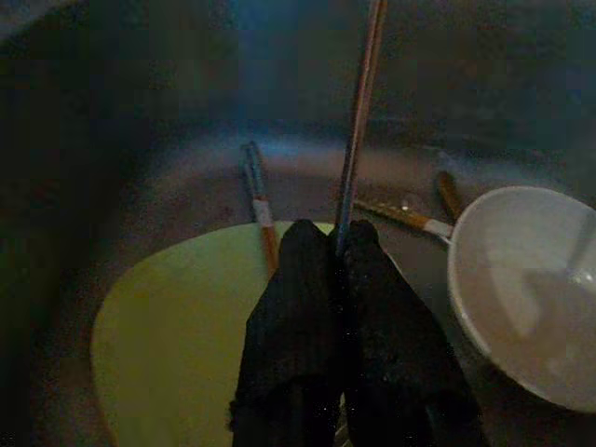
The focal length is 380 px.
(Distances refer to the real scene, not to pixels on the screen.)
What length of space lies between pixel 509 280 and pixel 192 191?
0.894ft

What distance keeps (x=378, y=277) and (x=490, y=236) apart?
0.248 metres

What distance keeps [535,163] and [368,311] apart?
1.124 feet

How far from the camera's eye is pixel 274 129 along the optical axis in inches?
14.06

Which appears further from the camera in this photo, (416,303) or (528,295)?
(528,295)

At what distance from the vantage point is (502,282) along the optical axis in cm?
27.1

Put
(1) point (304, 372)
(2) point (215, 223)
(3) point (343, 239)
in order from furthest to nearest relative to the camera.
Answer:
(2) point (215, 223)
(3) point (343, 239)
(1) point (304, 372)

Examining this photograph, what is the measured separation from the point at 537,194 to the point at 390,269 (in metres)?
0.290

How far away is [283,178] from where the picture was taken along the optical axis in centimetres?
35.9

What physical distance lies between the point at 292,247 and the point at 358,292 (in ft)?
0.059

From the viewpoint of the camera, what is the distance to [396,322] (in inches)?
2.45

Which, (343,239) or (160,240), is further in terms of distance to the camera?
(160,240)

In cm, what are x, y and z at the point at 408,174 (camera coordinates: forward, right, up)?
(37.0, 11.1, 4.1)

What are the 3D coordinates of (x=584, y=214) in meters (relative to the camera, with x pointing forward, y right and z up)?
(0.292, 0.228, 0.000)

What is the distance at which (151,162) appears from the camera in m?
0.324

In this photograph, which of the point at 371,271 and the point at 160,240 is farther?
the point at 160,240

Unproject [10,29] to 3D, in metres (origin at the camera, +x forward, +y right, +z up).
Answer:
(0.209, -0.160, 0.104)

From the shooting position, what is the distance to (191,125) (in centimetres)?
33.6

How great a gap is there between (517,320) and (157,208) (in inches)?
11.55

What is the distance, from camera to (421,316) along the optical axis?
2.51 inches

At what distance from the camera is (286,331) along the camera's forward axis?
0.060 m

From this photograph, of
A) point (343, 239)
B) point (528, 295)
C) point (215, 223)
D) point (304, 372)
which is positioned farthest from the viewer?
point (215, 223)

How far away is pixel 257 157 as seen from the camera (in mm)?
361
